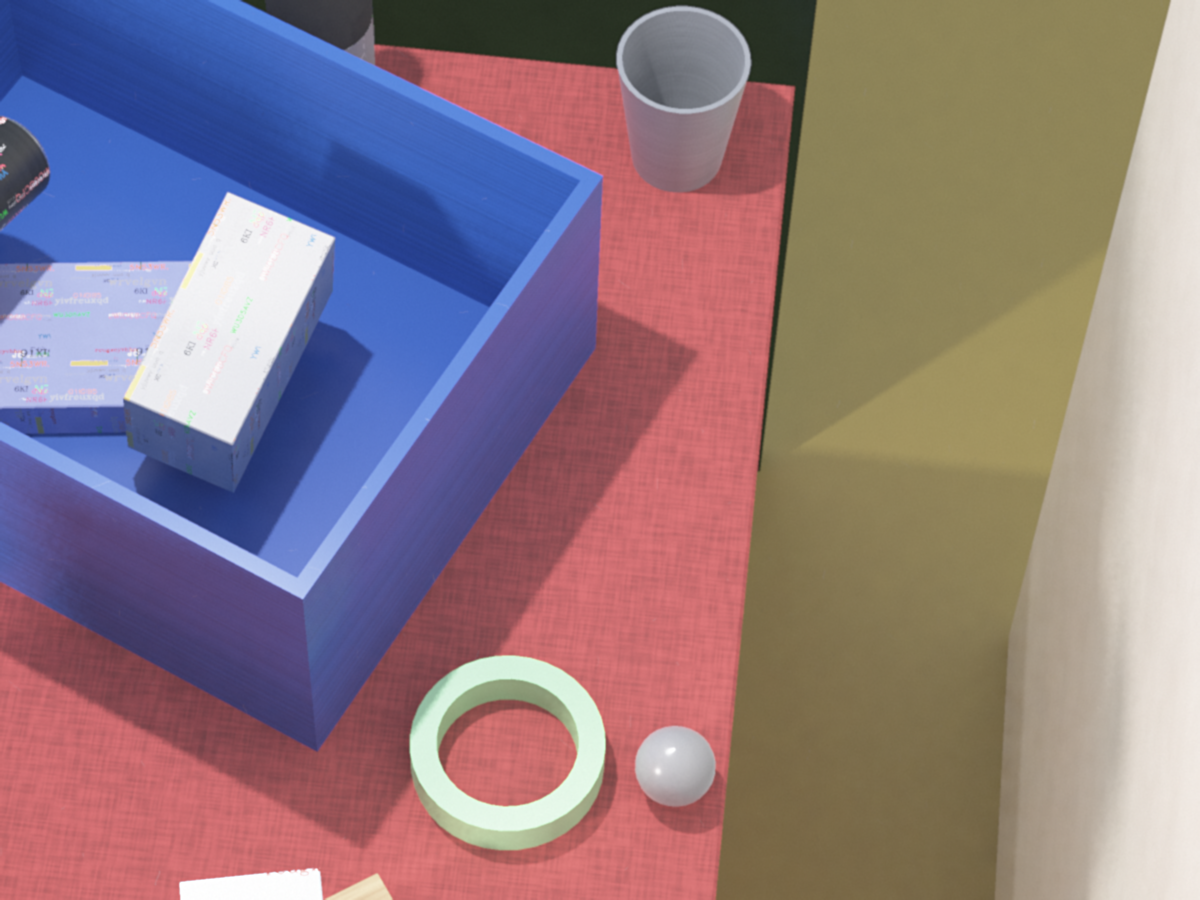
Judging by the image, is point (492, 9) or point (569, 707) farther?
point (492, 9)

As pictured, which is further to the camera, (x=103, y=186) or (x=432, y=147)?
(x=103, y=186)

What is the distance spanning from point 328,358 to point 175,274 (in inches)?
3.90

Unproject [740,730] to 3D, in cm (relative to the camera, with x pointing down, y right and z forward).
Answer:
(21.0, 10.5, 270.6)

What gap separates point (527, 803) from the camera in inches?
75.87

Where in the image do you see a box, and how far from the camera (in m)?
[229, 342], 1.944 m

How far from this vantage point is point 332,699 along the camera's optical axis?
1.921m

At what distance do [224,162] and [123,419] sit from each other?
0.603 ft

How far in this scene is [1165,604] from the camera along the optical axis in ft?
6.007

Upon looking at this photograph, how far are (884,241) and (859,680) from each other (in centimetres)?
40.4

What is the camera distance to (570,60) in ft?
7.878

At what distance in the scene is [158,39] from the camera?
204.8 cm

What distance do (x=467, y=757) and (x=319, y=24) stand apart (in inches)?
16.48

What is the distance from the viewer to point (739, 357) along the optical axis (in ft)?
6.814

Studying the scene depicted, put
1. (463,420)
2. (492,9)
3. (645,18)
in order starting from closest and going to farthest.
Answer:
(463,420) < (645,18) < (492,9)

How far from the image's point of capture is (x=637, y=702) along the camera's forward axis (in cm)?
196.0

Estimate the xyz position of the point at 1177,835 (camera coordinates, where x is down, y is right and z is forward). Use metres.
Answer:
(0.181, 0.271, 1.698)

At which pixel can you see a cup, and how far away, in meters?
(681,94), 2.142 meters

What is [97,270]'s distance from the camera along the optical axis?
205.9cm
